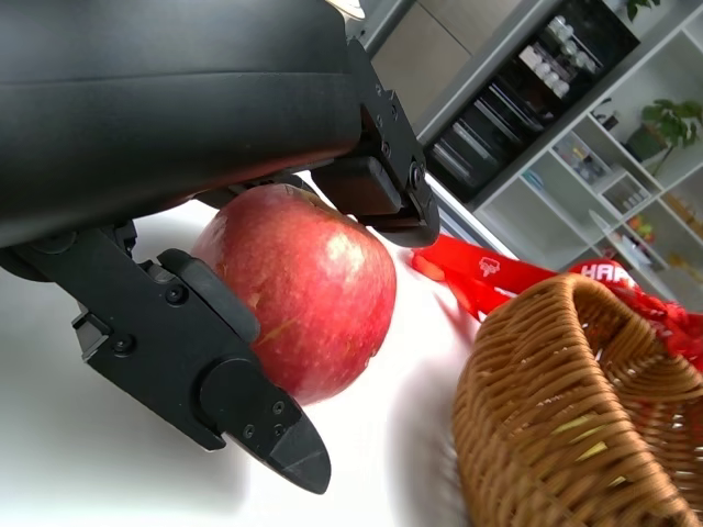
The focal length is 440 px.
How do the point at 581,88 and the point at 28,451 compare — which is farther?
the point at 581,88

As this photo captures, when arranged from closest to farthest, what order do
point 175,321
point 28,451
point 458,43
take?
point 175,321, point 28,451, point 458,43

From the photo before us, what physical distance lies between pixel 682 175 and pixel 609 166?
480 millimetres

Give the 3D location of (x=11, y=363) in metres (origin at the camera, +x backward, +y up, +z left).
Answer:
(-0.129, -0.030, 0.104)

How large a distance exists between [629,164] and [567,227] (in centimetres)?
64.0

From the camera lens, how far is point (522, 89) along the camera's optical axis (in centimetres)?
325.2

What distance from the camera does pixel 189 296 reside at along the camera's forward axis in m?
0.095

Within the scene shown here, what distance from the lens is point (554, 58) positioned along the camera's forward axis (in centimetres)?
313.7

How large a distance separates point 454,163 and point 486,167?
0.259m

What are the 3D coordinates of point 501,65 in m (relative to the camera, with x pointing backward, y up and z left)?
(-3.181, 1.461, -1.060)

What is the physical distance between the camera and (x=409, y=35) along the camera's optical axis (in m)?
3.010

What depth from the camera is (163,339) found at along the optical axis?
9.2cm

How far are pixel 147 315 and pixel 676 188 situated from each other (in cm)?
402.1

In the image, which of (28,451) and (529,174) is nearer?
(28,451)

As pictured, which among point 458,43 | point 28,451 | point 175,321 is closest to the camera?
point 175,321

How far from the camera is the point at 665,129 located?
315.4cm

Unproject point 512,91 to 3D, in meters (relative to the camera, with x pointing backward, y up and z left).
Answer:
(-3.270, 1.301, -1.171)

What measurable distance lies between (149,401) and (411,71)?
3353 mm

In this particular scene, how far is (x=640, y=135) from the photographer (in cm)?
321.4

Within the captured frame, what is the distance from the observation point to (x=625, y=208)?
3382mm

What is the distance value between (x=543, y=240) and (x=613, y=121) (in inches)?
40.66

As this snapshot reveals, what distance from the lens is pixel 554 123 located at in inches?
130.80
